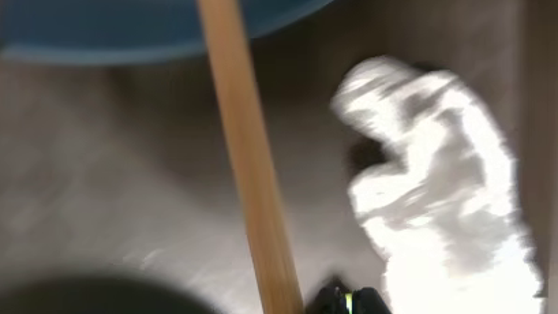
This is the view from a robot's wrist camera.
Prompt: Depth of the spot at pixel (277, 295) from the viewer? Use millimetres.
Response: 93 millimetres, roughly.

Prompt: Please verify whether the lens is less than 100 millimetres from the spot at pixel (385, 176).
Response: no

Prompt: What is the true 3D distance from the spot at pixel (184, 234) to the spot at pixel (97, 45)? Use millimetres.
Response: Best guess: 75 millimetres.

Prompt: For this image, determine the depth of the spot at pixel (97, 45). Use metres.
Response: Maybe 0.098 metres.

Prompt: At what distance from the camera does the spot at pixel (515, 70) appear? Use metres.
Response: Roughly 0.154 metres from the viewpoint.

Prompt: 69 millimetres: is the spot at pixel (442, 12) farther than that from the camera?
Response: yes

